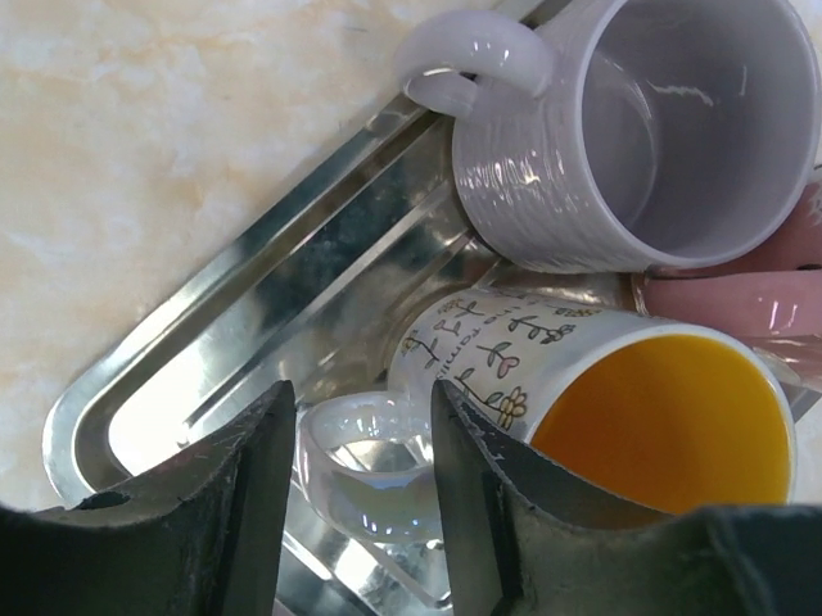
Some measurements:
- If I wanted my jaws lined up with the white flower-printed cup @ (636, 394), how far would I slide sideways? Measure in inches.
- Just about 3.4 in to the right.
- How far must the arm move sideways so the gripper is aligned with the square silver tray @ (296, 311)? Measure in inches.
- Looks like 1.2 in to the left.
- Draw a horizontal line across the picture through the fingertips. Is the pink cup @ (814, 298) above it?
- Yes.
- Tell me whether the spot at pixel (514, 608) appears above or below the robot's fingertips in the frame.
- The spot at pixel (514, 608) appears below the robot's fingertips in the frame.
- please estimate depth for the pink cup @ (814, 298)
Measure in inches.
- 6.0 in from the camera.
